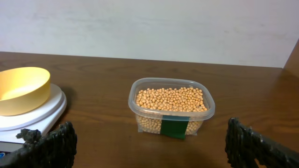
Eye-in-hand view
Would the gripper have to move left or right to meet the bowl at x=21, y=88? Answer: Left
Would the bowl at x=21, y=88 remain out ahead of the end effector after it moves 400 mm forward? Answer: No
